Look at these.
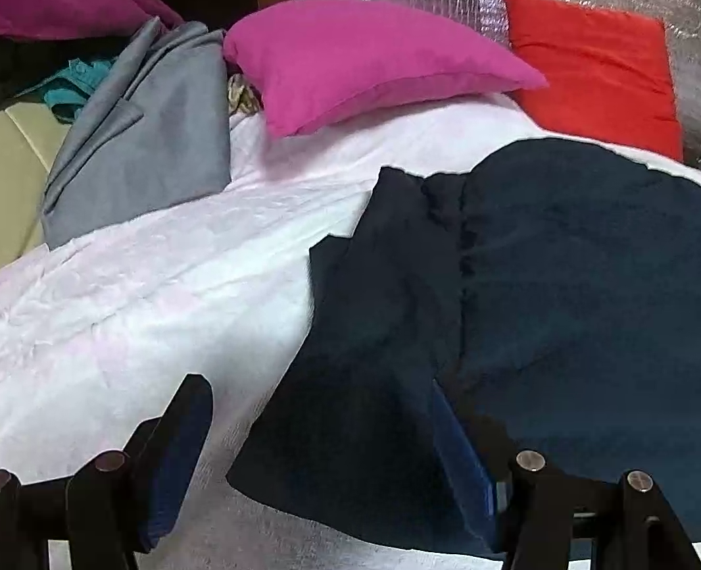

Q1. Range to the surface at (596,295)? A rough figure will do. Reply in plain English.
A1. It's about 203 mm away.

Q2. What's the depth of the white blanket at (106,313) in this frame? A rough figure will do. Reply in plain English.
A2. That's 310 mm.

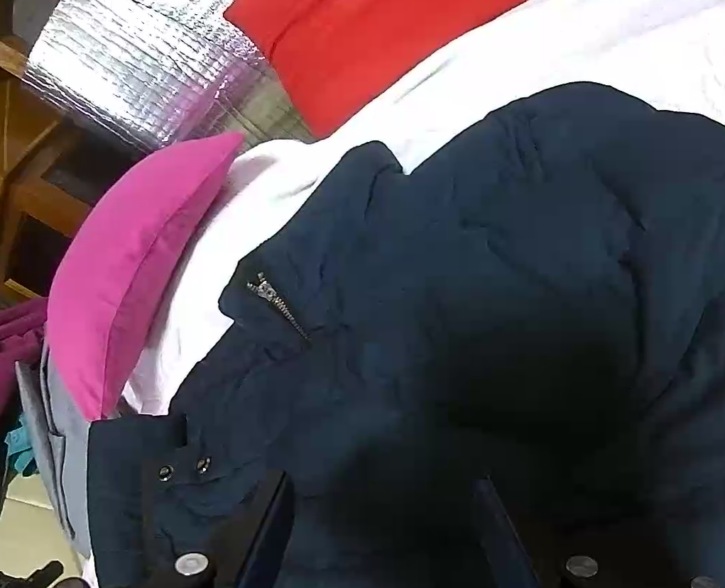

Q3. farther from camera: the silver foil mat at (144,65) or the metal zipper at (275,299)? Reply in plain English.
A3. The silver foil mat is farther.

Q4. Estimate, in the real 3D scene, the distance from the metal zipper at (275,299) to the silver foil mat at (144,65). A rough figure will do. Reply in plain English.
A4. Somewhere around 781 mm.

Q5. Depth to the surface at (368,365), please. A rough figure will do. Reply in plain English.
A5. Looks like 233 mm.

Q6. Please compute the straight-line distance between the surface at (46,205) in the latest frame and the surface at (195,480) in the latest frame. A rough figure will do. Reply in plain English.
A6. My estimate is 782 mm.

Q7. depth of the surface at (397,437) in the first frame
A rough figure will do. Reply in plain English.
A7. Looks like 158 mm.

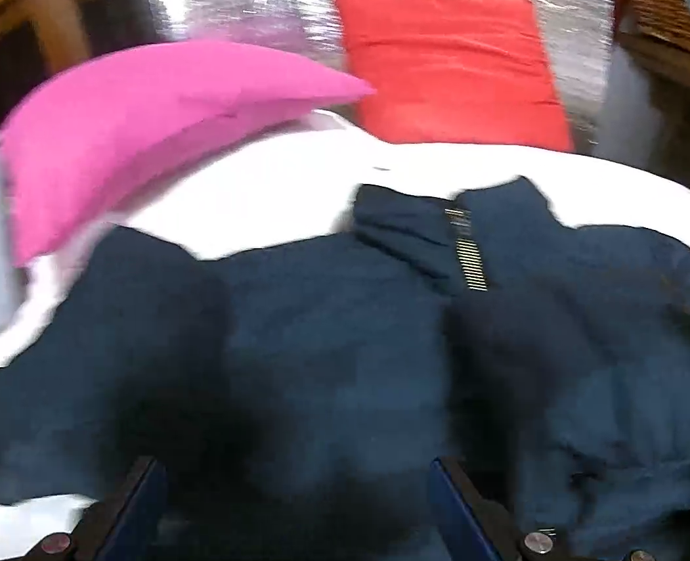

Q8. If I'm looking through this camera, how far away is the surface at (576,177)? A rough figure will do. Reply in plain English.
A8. Looks like 487 mm.

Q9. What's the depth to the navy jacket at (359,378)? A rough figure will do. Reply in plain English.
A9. 219 mm.

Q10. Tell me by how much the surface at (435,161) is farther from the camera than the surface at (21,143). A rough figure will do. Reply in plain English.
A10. Something like 196 mm.

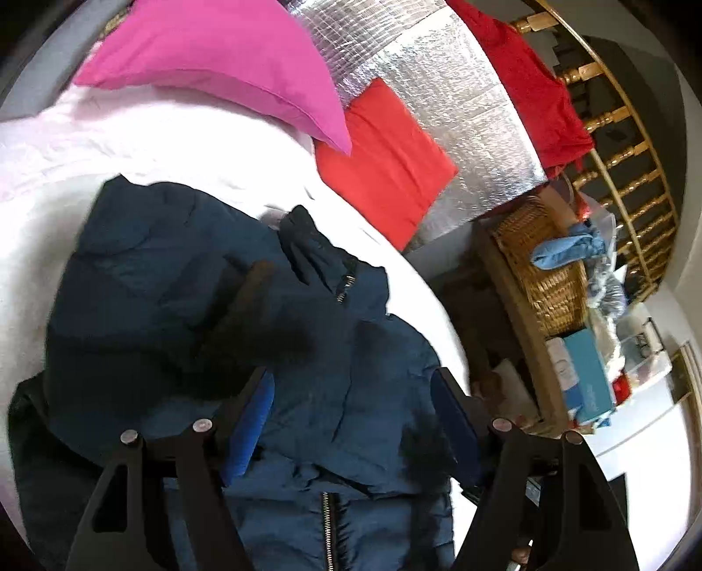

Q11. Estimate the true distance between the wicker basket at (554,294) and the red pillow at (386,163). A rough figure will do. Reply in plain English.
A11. Around 626 mm.

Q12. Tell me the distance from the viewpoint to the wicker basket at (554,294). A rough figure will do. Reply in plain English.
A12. Maybe 645 mm.

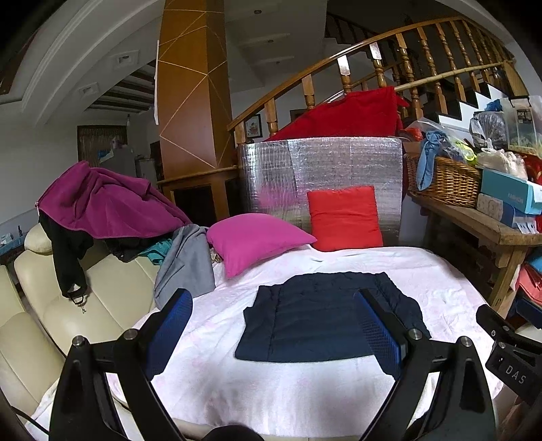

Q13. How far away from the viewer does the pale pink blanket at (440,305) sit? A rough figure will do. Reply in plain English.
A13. About 496 mm from the camera.

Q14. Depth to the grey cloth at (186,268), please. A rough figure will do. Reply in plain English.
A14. Around 825 mm.

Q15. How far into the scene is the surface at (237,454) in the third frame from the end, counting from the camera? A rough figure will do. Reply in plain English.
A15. 179 mm.

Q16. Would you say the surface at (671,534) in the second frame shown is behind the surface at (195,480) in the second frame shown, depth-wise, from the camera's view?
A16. No.

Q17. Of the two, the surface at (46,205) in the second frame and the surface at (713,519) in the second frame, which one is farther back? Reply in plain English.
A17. That would be the surface at (46,205) in the second frame.

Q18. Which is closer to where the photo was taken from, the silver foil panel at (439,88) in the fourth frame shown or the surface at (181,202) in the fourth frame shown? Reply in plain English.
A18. Should be the surface at (181,202) in the fourth frame shown.

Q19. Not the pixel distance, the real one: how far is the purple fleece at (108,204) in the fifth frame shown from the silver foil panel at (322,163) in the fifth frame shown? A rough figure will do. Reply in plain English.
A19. Just about 1133 mm.

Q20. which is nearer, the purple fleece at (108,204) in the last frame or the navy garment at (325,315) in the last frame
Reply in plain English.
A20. Going with the navy garment.

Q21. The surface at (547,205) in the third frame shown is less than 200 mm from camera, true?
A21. No.

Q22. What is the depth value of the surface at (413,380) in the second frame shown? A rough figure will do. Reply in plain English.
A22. Roughly 203 mm.

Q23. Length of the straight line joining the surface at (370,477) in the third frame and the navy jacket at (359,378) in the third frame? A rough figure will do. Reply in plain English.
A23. The distance is about 60 mm.

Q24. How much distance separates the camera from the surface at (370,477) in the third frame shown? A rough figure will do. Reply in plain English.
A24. Estimated at 171 mm.

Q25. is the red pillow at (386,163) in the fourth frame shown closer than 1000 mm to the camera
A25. Yes.

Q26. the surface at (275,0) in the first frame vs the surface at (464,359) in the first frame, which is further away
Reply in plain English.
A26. I'd go with the surface at (275,0) in the first frame.

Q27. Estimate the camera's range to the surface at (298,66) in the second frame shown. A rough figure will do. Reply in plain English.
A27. Its depth is about 630 mm.

